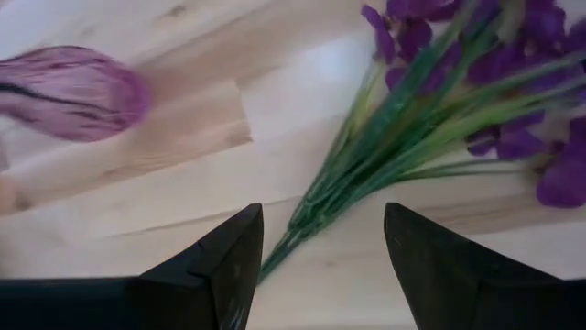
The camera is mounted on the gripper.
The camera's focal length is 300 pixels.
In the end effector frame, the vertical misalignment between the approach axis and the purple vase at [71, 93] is 3.5 centimeters up.
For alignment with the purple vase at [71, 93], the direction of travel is left.
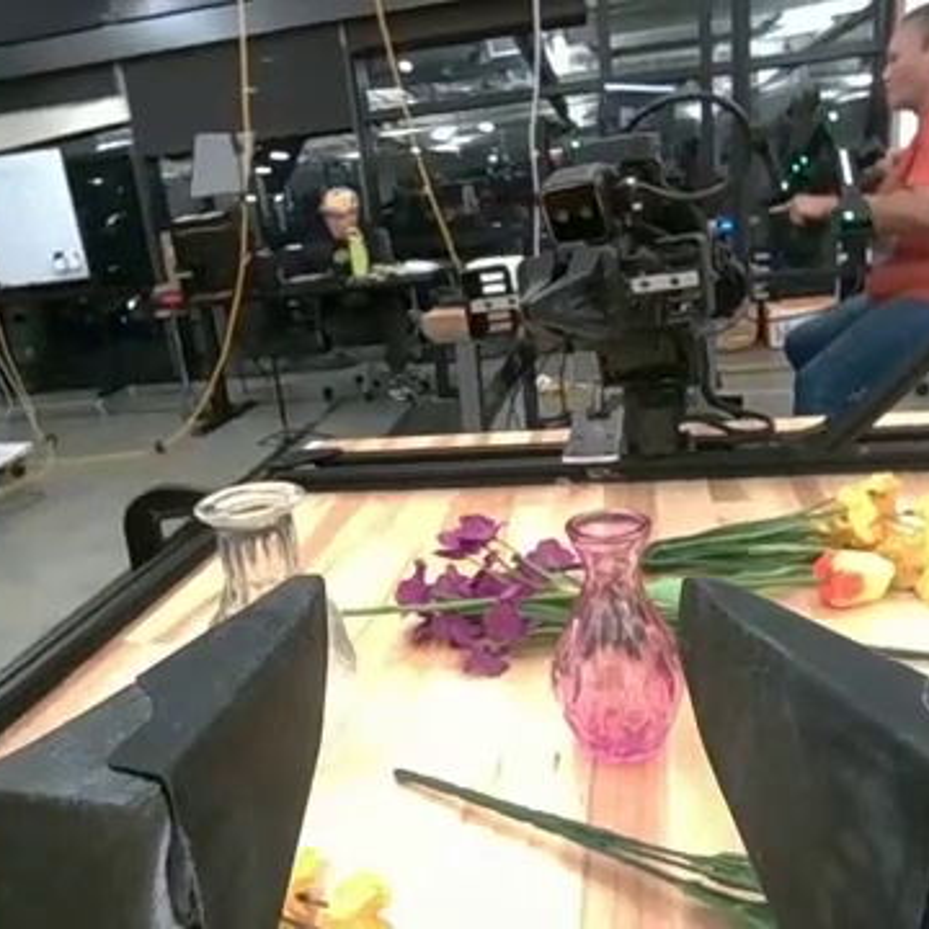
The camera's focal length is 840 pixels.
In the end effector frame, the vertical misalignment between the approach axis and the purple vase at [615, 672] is 15.5 centimeters down.
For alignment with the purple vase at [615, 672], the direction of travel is right.
